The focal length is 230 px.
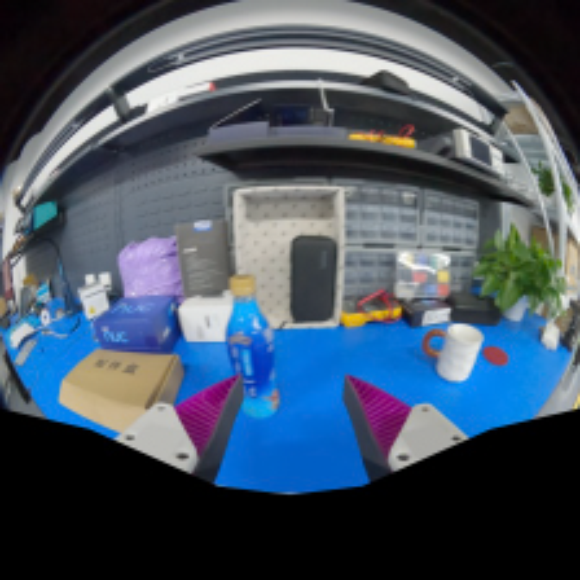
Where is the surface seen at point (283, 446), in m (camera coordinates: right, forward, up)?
(-0.011, 0.256, -0.218)

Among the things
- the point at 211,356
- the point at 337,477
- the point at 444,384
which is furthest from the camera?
the point at 211,356

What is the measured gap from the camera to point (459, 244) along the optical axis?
0.589 meters

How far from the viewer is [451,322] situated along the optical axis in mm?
532

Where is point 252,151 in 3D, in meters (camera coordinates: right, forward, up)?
(-0.090, 0.446, 0.316)

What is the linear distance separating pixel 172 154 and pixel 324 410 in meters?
0.930

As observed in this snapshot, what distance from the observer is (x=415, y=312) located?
524mm

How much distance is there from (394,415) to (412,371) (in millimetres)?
366

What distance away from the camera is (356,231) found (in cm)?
58.8

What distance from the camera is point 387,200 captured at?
0.552 m

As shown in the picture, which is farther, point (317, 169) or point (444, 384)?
point (317, 169)

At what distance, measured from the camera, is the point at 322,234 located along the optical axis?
0.571 metres

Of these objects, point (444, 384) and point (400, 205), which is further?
point (400, 205)

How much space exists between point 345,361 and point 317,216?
0.358 metres

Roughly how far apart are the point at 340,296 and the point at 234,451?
0.421 m

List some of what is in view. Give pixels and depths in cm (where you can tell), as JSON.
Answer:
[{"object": "cardboard box", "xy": [120, 387], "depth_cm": 26.9}, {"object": "blue box", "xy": [138, 324], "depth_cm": 40.2}, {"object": "white mug", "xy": [459, 350], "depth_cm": 30.1}, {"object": "clear water bottle", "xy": [249, 348]}, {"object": "blue table", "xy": [312, 428], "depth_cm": 28.7}, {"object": "green plant", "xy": [529, 270]}]

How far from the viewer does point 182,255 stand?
0.526m

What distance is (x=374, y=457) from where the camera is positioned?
67 mm
